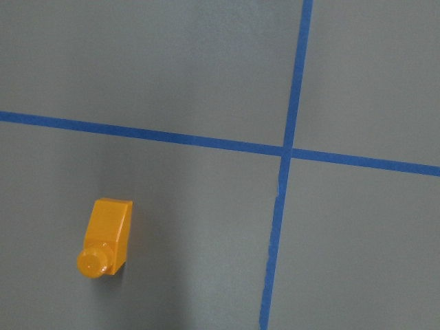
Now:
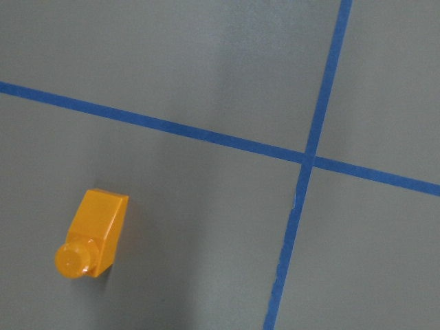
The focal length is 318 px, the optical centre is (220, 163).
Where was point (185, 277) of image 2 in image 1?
[190, 265]
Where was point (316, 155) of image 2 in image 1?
[293, 147]
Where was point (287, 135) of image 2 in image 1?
[266, 133]
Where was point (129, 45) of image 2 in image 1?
[116, 66]
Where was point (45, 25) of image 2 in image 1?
[37, 56]
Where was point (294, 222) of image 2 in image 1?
[280, 208]
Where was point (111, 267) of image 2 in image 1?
[124, 264]
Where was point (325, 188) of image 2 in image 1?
[304, 175]
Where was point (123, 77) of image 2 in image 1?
[114, 96]
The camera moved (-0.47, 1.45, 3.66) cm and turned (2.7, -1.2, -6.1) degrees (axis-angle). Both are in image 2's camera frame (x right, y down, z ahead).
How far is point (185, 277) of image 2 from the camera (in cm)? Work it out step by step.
Match in image 1: (190, 265)
Lens distortion: small
Corrected for the turn = (190, 265) rotated by (-2.7, 1.2, 6.1) degrees = (185, 278)
Shift in y = 278 − 277 = 1 px, too small to triangulate
Estimated depth ≈ 28.2 cm
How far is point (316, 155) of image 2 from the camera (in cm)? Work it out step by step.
Match in image 1: (293, 147)
Lens distortion: small
Corrected for the turn = (293, 147) rotated by (-2.7, 1.2, 6.1) degrees = (300, 170)
Shift in x = 300 − 316 = -16 px
Pixels from centre = 300 − 220 = 80 px
Depth = (focal length × move right − pixels from centre × move ahead) ÷ shift = (318 × (-0.47) − 80 × 3.66) ÷ (-16) = (-149.46 − 292.8) ÷ (-16) = -442.26 ÷ (-16) = 27.6 cm
